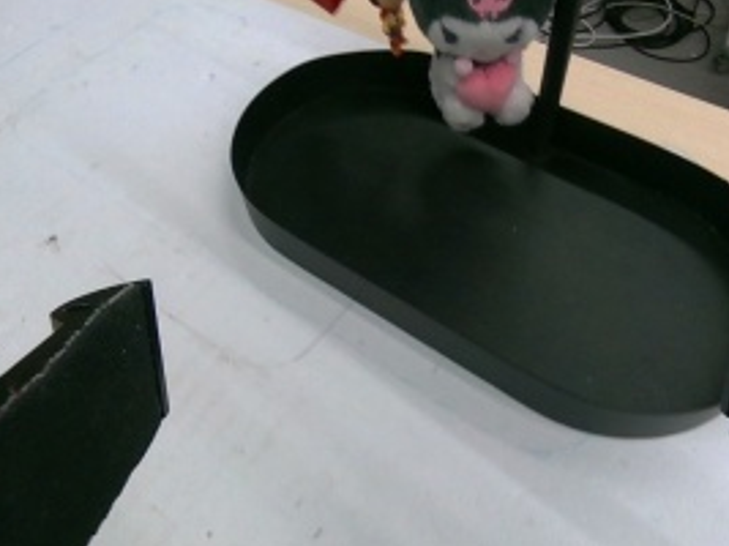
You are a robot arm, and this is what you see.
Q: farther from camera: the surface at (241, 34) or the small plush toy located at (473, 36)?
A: That would be the surface at (241, 34).
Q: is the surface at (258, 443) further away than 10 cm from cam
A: Yes
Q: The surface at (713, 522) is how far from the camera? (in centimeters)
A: 23.0 cm from the camera.
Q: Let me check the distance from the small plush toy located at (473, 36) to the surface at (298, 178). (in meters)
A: About 0.128 m.
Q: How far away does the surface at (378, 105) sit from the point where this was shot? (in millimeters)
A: Close to 379 mm.
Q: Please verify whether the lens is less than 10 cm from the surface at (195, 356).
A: No
